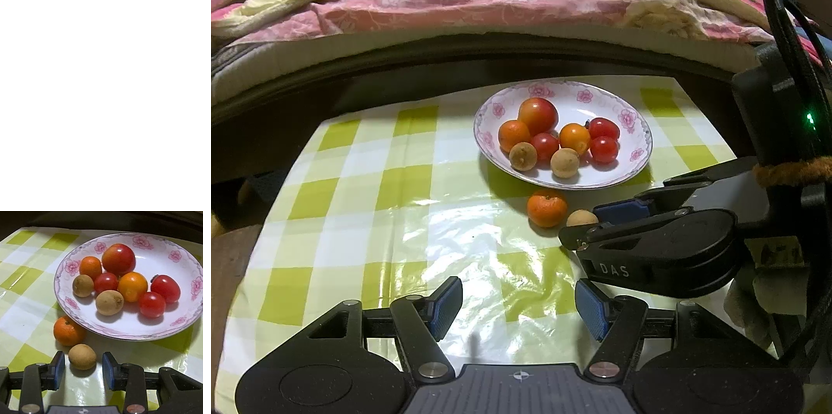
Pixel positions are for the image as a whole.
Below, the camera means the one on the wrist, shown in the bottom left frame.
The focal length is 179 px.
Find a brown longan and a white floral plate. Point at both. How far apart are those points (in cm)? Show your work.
Brown longan: at (82, 356), depth ≈ 15.6 cm
White floral plate: at (187, 263), depth ≈ 19.7 cm
Difference across the image ≈ 17.2 cm
Depth difference = 19.7 - 15.6 = 4.1 cm
Distance = √(difference across the image² + depth difference²) = √(17.2² + 4.1²) = 17.7 cm
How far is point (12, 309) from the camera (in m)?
0.229
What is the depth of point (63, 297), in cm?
19.0
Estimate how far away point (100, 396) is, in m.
0.148
